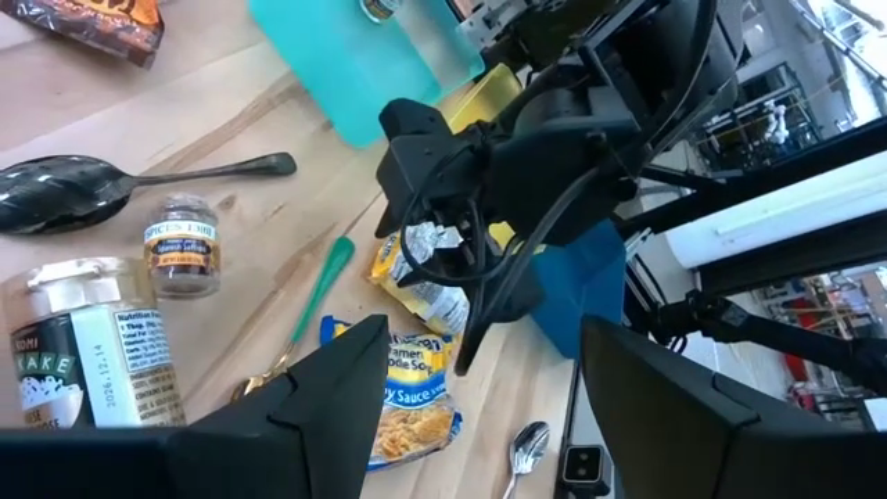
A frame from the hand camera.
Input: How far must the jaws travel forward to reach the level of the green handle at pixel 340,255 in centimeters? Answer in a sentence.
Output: The green handle at pixel 340,255 lies ahead of the gripper tips, along the gripper axis, by 26.9cm.
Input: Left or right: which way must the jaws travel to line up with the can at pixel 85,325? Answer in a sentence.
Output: The can at pixel 85,325 is positioned to the gripper's left.
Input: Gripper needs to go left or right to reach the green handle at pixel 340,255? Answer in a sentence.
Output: Horizontally, the green handle at pixel 340,255 is offset from the gripper to the left.
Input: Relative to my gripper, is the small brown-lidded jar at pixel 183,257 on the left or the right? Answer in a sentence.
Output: From the hand's current position, the small brown-lidded jar at pixel 183,257 is to the left.
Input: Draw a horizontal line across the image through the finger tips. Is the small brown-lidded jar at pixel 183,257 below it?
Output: No.
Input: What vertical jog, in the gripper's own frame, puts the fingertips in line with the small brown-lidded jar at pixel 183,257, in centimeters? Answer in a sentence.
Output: For the arm to point straight at the small brown-lidded jar at pixel 183,257, its up/down shift in the end effector's frame is 3.4cm down.
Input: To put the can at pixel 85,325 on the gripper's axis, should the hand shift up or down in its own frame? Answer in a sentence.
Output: In the end effector's frame, the vertical direction toward the can at pixel 85,325 is down.
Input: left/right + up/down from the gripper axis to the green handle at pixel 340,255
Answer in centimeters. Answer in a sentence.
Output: To center the green handle at pixel 340,255 on the tool axis, the gripper moves 10.4cm left and 7.9cm down.
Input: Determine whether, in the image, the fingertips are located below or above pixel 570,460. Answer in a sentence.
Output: The fingertips appear above pixel 570,460 in the image.
